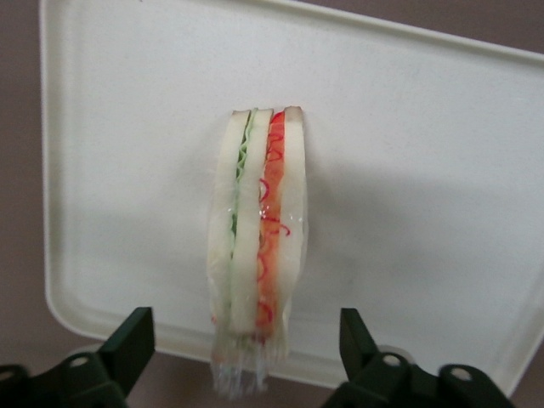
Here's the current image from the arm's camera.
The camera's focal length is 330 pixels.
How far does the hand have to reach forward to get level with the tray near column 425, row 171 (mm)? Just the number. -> 68
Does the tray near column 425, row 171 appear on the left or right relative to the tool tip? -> right
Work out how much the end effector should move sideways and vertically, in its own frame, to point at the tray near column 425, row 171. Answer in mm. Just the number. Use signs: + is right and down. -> 114, -67
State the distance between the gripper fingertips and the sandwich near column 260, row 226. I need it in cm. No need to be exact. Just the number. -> 4
